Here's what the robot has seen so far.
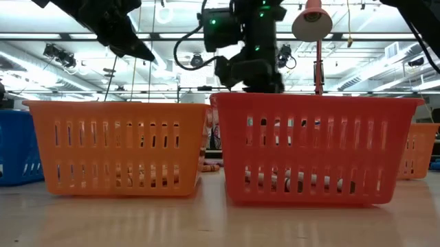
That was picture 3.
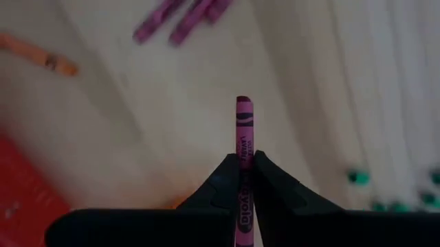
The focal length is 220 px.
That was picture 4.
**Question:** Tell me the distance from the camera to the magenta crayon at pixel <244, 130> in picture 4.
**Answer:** 0.097 m

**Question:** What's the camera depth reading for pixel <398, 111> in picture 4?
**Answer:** 0.178 m

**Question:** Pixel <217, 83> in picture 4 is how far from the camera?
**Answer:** 0.163 m

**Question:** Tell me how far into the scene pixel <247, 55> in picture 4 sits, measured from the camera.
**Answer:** 0.157 m

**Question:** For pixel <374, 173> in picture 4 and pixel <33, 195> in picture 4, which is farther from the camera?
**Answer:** pixel <374, 173> in picture 4

